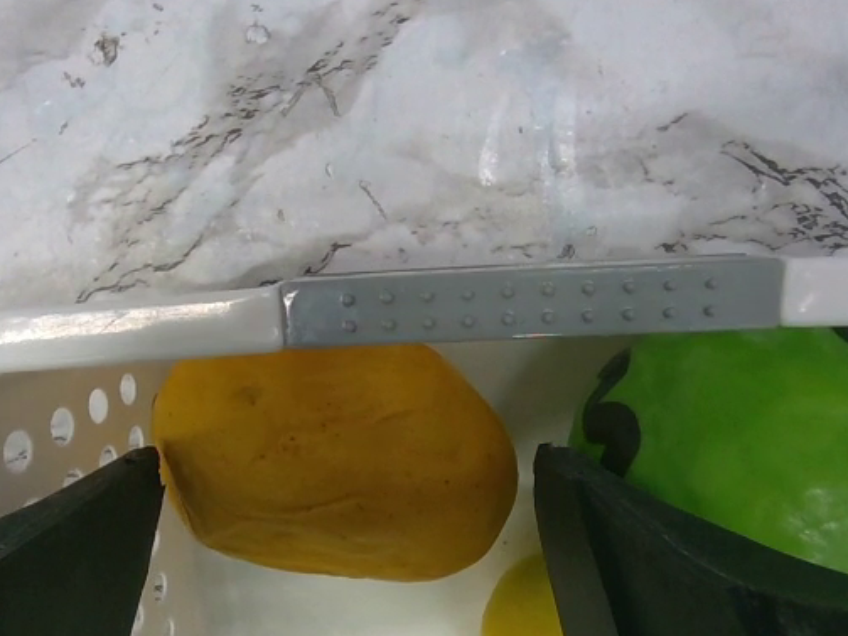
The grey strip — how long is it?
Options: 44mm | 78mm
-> 78mm
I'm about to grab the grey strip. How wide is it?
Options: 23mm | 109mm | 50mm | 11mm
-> 11mm
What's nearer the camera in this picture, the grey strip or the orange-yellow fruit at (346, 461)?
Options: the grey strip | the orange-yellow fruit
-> the grey strip
